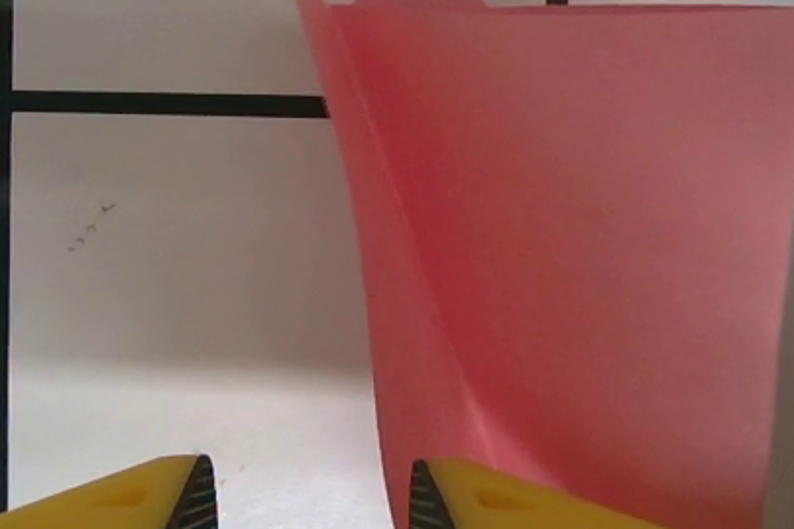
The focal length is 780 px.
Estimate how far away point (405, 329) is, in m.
0.137
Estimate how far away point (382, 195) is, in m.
0.137
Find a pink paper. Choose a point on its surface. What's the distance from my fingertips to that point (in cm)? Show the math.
Where the fingertips would meet: at (312, 492), depth ~ 9.4 cm
Pink paper: at (572, 176), depth ~ 13.3 cm
Ahead = object depth - fingertip depth = 13.3 - 9.4 = 3.9 cm
Right of the fingertips ~ 4.5 cm
Down from the fingertips ~ -4.0 cm
Distance = sqrt(ahead**2 + right**2 + down**2) = sqrt(3.9**2 + 4.5**2 + (-4.0)**2) = 7.2 cm
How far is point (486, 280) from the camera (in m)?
0.135
